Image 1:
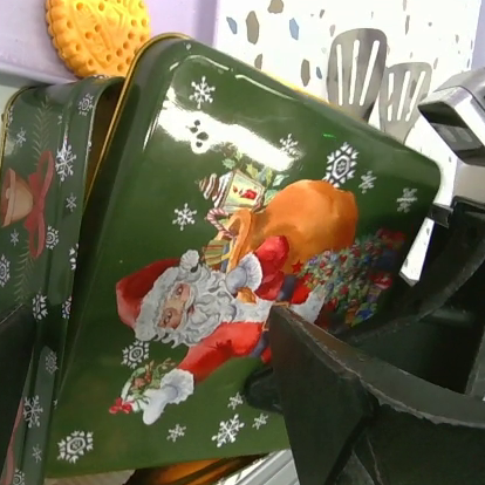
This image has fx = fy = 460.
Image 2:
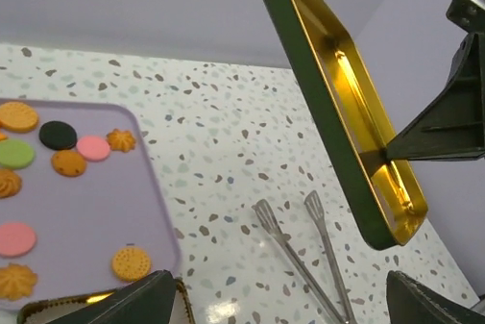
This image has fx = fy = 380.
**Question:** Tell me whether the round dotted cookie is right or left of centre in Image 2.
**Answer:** left

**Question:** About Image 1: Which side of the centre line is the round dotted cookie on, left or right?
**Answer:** left

